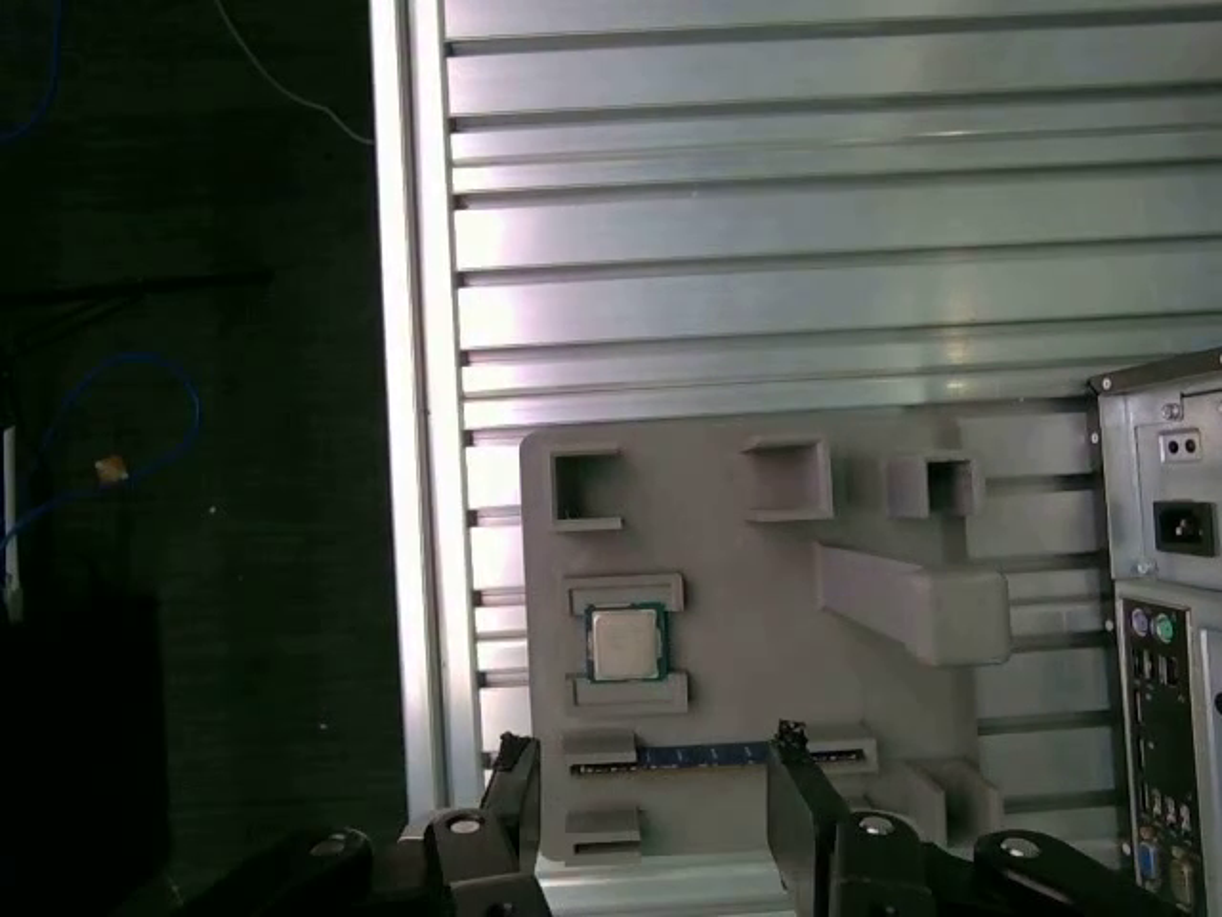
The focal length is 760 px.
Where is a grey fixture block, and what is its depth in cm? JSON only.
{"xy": [948, 612], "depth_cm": 23.0}
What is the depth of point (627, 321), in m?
0.379
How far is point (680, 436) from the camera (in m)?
0.371
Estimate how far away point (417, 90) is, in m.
0.388
